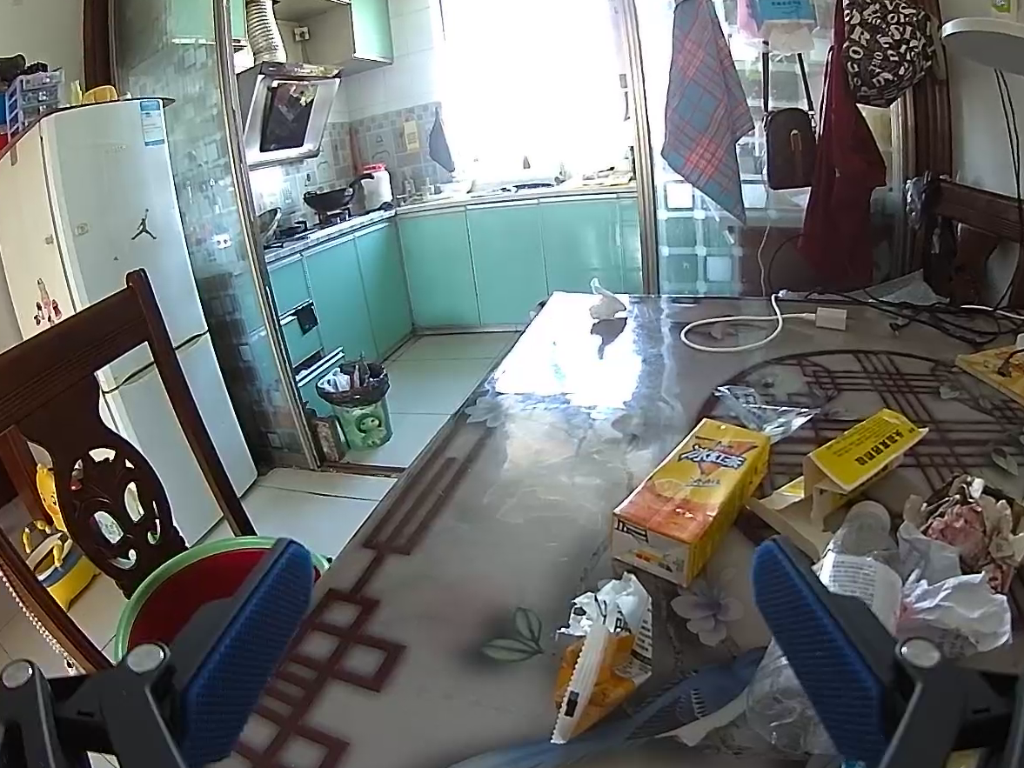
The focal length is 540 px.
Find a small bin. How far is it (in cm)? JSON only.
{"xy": [355, 387], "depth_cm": 188.7}
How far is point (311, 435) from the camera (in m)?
1.870
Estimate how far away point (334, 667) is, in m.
0.260
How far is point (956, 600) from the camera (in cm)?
18.5
